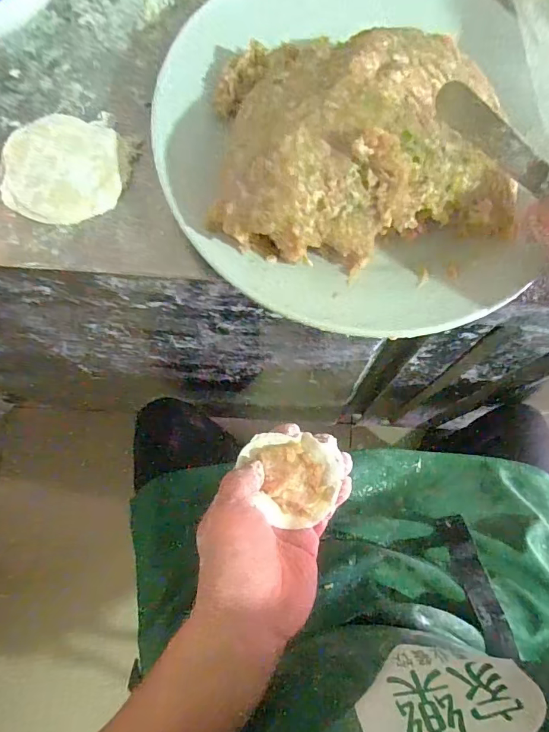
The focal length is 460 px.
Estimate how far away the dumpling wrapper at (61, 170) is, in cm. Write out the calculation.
Edges: (0, 170), (121, 170)
Physical span ≈ 8.4 cm
Span in pixels = 121 − 0 = 121 px
Distance = focal length × physical span / span in pixels = 460 × 8.4 / 121 = 31.9 cm
